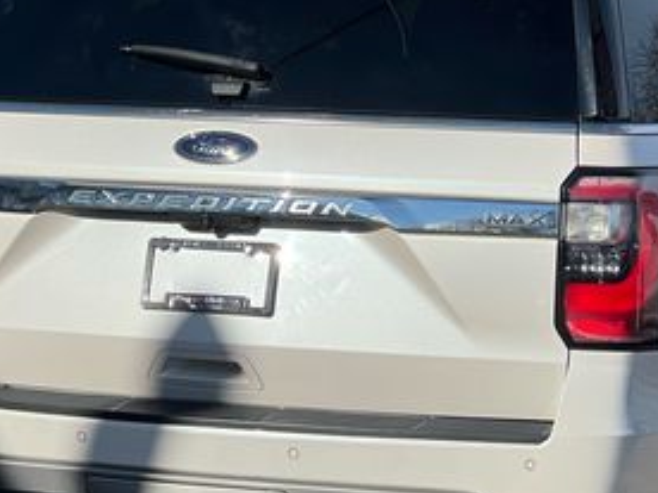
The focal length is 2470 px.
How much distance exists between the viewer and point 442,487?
210 inches

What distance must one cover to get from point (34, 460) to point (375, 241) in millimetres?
950

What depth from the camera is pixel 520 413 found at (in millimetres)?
5355

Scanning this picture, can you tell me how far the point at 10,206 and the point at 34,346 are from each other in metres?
0.33

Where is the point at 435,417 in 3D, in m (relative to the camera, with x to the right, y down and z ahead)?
(0.23, 0.38, 5.41)

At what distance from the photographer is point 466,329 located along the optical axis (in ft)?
17.6

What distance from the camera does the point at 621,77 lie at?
556cm

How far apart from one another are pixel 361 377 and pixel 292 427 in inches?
7.5

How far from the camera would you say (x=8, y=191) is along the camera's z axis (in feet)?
18.9

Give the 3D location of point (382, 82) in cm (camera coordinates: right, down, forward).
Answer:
(12, -37, 563)

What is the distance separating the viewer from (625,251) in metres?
5.33

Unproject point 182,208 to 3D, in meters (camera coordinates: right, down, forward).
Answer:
(-0.33, -0.09, 5.56)

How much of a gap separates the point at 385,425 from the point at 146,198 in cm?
75

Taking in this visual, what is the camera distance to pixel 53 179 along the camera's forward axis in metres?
5.69

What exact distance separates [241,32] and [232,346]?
774 mm

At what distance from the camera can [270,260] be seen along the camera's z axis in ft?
18.0

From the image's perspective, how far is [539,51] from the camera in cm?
557

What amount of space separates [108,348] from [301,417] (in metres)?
0.49
